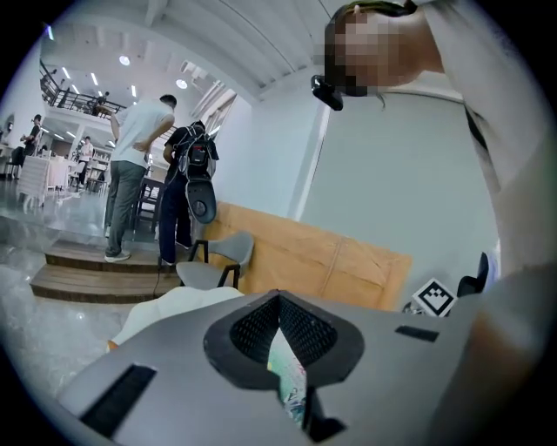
what's the real distance pixel 336,270 to pixel 277,206
I need it in centimetres.
67.8 cm
Pixel 275,245 is how far from the camera (centimetres)?
100.4 cm
Can you tell me which is farther away, pixel 230,128 or pixel 252,268?
Pixel 230,128
Please tell me the depth of pixel 274,192 as seen from the camera. I need it in centimetres.
114.7 cm
depth of pixel 277,206
I need it in centimetres.
110.6 cm
please estimate depth for pixel 198,180
I need it in centimetres.
115.0 cm
